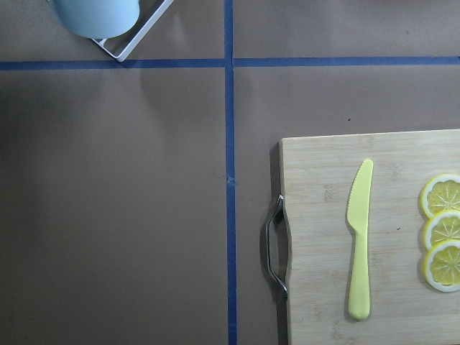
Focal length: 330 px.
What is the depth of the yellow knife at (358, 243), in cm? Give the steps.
True span ≈ 16.6 cm
Edges: (357, 320), (360, 166)
Apparent span = √((360 - 357)² + (320 - 166)²) = 154 px
Depth = focal length × true span / apparent span = 330 × 16.6 / 154 = 35.6 cm
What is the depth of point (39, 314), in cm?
36.7
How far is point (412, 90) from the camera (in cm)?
38.0
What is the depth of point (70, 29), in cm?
27.5
